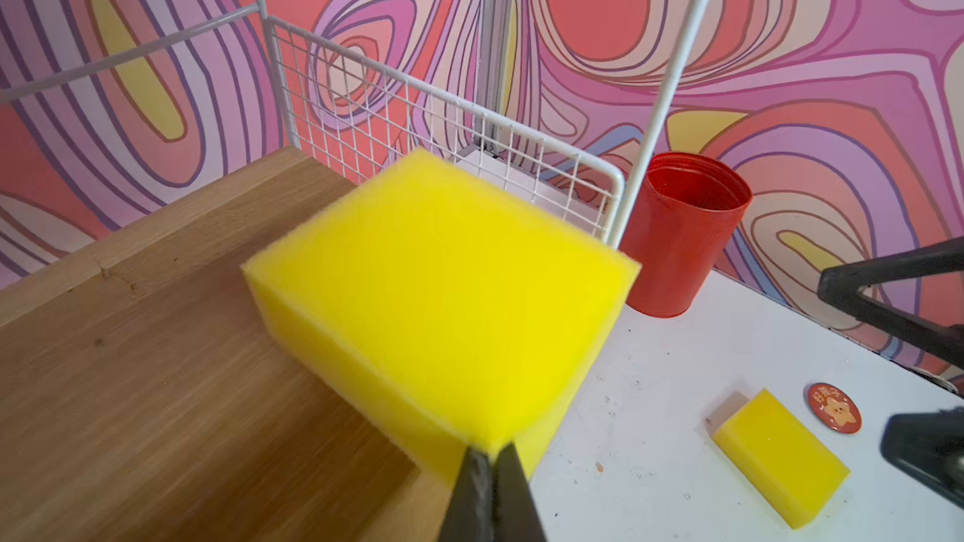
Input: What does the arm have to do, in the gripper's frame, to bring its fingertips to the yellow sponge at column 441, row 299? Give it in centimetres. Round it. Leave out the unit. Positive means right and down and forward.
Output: -1, -2, +3
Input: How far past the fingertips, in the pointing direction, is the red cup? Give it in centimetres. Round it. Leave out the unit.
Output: 33
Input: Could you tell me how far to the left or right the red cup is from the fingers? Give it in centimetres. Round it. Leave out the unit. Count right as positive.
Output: +18
